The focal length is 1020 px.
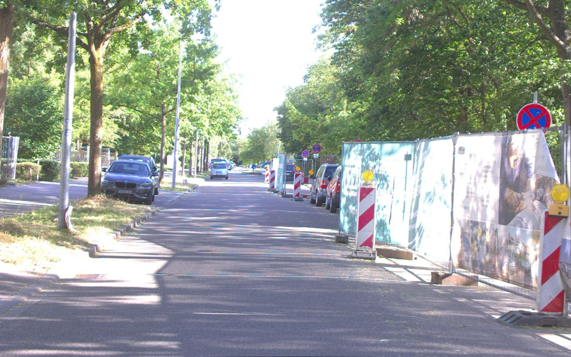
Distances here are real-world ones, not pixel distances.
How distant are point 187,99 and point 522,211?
1910 inches

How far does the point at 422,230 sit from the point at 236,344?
739cm

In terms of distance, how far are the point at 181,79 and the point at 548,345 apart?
50.5 metres

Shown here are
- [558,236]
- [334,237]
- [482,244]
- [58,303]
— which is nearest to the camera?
[558,236]

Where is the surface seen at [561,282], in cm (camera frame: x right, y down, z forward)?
(277, 107, 1015)

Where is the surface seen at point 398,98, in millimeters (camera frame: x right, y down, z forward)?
(3712, -2452, 32790)

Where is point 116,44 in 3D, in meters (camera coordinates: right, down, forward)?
(-4.83, -3.75, 29.48)

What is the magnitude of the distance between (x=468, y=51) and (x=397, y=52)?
2.95 metres

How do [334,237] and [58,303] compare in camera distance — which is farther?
[334,237]

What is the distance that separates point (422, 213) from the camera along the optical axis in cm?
1584

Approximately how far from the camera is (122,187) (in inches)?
1318

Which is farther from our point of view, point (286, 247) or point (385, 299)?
point (286, 247)

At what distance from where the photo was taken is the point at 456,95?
3489 centimetres

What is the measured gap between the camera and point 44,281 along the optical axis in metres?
12.6

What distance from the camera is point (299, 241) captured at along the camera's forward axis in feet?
65.5

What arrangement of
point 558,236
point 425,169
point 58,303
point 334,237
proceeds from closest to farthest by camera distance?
point 558,236, point 58,303, point 425,169, point 334,237

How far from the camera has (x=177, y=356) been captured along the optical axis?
8.15 meters

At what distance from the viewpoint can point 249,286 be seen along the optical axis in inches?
499

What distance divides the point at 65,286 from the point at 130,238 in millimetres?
7358

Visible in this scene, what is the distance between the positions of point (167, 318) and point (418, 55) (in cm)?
2451

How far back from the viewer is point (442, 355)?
8.39 meters

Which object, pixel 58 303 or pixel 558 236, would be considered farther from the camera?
pixel 58 303

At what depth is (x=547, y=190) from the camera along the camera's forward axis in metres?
10.6
